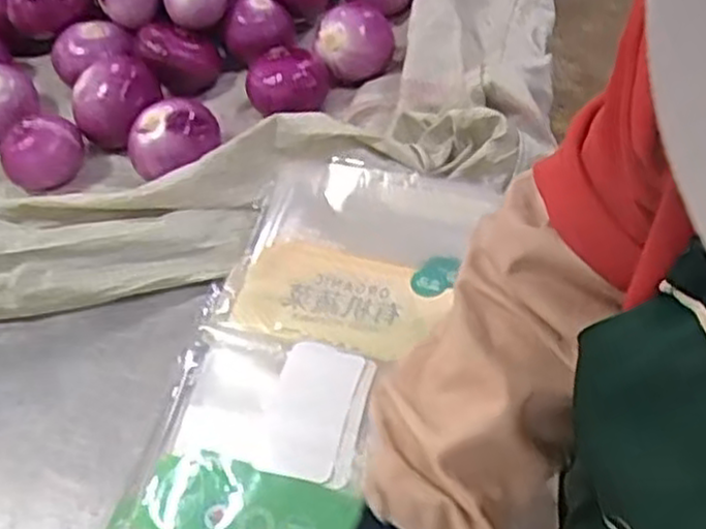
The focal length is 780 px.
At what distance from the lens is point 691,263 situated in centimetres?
28.5

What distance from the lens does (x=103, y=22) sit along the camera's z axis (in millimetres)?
855

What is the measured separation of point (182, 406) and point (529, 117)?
0.396m

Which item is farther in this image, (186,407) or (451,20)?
(451,20)

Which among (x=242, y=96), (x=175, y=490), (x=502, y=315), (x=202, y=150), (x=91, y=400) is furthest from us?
(x=242, y=96)

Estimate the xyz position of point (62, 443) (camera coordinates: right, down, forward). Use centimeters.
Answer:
(-21.8, 13.5, 62.6)

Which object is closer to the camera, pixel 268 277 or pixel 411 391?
pixel 411 391

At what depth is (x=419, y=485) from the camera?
38.1cm

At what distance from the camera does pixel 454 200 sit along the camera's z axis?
689 millimetres

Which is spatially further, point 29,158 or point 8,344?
point 29,158

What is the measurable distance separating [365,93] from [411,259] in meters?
0.213

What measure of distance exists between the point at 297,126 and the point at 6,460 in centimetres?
35.3

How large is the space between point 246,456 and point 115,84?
39.4 cm

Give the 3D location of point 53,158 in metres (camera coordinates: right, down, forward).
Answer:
(-0.286, -0.103, 0.782)

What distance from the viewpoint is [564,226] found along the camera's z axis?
1.220ft

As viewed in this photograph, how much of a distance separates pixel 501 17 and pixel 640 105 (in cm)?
54.0

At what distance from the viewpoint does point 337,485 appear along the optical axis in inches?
22.04

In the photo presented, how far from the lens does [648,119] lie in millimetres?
291

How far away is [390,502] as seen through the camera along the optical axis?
38.8 cm

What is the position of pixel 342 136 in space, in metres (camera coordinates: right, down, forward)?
(-0.009, -0.115, 0.703)

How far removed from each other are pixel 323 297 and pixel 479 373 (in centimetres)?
29.2

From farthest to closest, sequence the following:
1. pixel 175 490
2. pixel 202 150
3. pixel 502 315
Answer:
pixel 202 150 → pixel 175 490 → pixel 502 315

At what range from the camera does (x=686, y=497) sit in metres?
0.290
